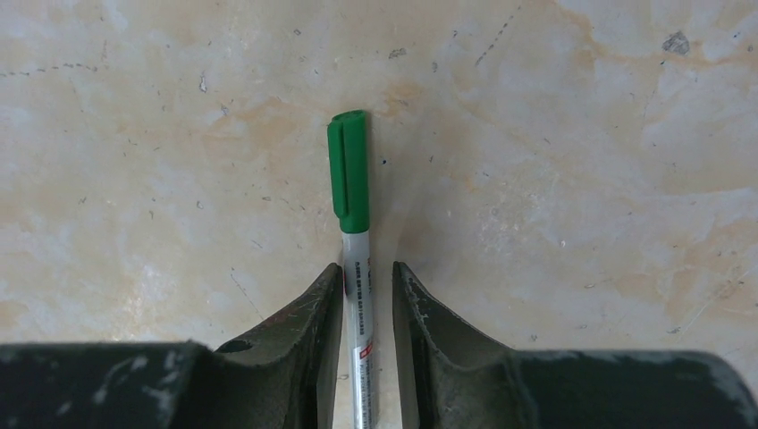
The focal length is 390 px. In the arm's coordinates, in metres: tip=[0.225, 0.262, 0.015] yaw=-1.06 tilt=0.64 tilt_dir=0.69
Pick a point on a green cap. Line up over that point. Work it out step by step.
Green cap: pixel (356, 223)
Spot straight below the gripper: (368, 270)
Gap right in the image ≈ -0.004 m
Gap up in the image ≈ 0.019 m
Image right, in the arm's axes = (cos(yaw), sin(yaw)) = (cos(-1.06), sin(-1.06)) = (0.489, -0.872)
Image up, in the arm's axes = (-sin(yaw), cos(yaw)) = (0.872, 0.489)
Move = gap right * image right + gap up * image up = -0.004 * (0.489, -0.872) + 0.019 * (0.872, 0.489) = (0.015, 0.013) m
Goal = tip + move = (0.225, 0.262) + (0.015, 0.013) = (0.240, 0.275) m
Length of the move = sqrt(0.015^2 + 0.013^2) = 0.01985 m
Lined up before moving (within 0.02 m)? 0.01985 < 0.02, so yes
